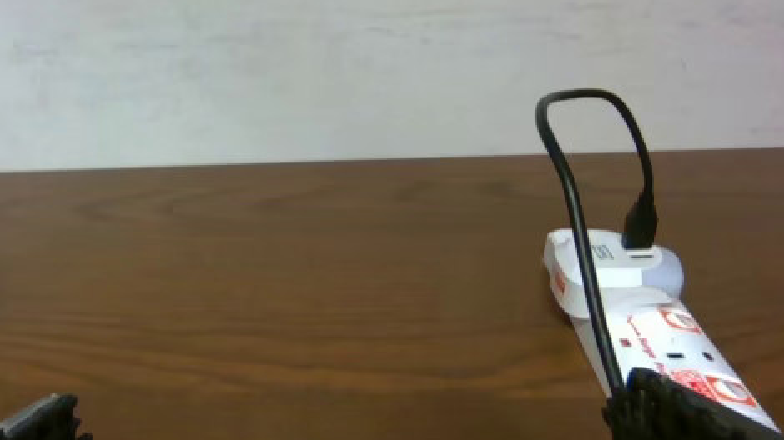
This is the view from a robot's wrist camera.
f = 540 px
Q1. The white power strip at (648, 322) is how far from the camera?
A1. 0.316 m

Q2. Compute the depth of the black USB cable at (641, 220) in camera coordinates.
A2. 0.319 m

